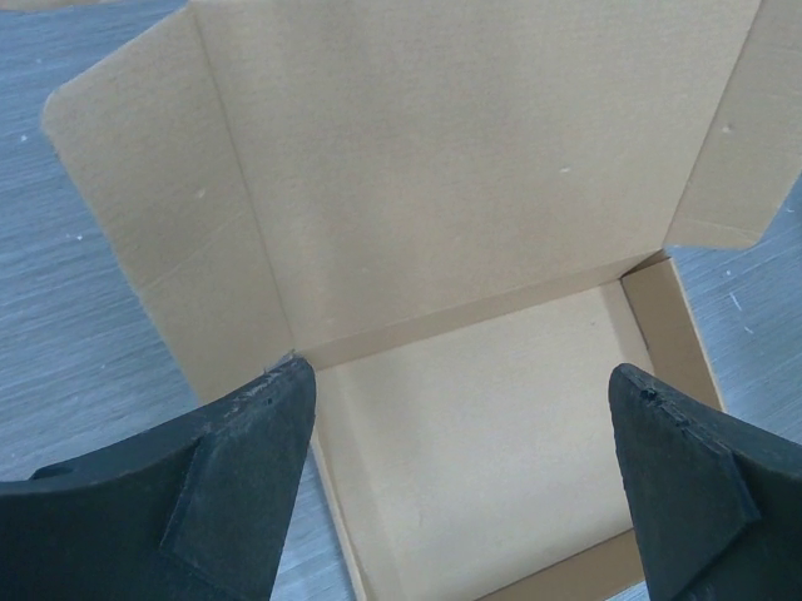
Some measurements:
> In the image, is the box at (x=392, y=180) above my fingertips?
yes
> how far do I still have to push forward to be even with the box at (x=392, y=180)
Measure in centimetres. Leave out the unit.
12
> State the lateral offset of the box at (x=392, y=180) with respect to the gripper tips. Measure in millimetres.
left: 31
